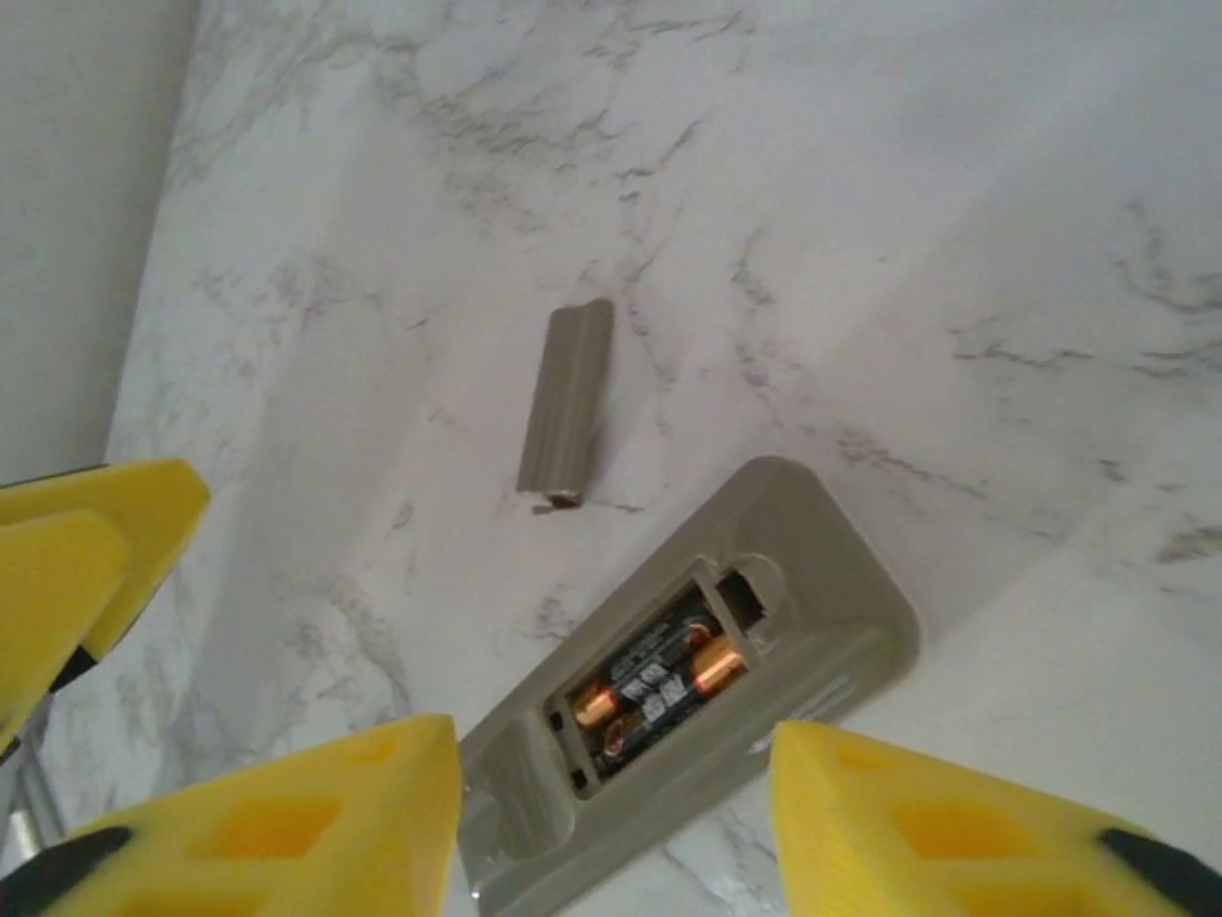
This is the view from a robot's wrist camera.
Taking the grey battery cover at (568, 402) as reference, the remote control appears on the right side in the photo.
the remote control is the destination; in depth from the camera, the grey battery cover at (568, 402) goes closer
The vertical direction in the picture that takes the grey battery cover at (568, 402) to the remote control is down.
